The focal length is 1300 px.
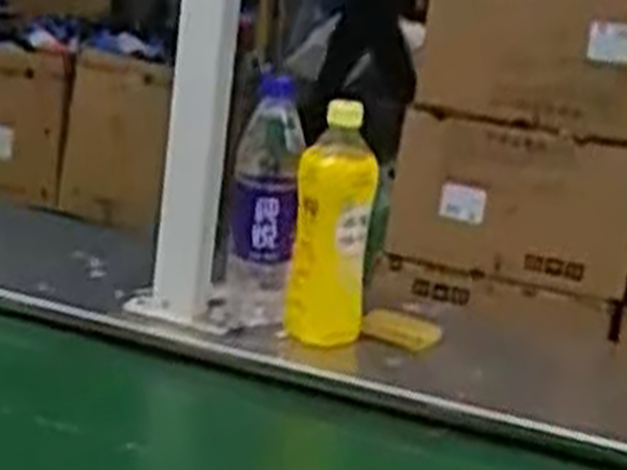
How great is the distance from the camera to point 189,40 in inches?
42.66

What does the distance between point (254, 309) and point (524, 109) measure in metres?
1.390

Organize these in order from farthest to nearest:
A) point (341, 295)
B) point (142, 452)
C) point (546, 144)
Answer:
point (546, 144), point (341, 295), point (142, 452)

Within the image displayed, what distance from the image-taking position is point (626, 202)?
2.496 m

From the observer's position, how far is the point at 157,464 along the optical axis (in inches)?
39.92

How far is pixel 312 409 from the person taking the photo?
1.097 metres

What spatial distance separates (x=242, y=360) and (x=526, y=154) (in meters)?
1.442

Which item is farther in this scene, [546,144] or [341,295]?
[546,144]

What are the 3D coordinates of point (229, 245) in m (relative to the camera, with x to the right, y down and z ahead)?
(-0.077, 0.010, 1.192)

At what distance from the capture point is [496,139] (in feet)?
8.074

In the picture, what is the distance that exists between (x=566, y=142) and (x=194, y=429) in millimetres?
1593

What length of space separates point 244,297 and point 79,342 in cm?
15.2

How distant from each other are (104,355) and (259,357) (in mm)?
137

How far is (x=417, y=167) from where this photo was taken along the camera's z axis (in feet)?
8.268

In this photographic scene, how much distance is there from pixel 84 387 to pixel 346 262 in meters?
0.249

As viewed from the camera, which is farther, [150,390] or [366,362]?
[366,362]

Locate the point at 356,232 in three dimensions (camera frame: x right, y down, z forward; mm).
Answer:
(37, -2, 1128)

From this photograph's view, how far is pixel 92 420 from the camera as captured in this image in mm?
1032

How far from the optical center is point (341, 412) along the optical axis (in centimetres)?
110.7

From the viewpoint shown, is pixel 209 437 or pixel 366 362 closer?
pixel 209 437

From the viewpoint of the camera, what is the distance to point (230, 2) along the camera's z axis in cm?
108.9

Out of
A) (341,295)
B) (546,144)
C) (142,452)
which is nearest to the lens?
(142,452)

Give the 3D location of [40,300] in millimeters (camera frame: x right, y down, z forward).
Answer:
(-254, 61, 1204)
